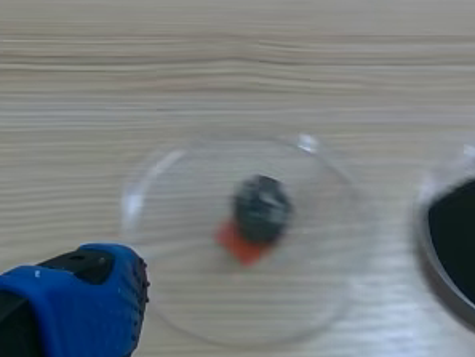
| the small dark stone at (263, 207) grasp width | 0.020 m. |
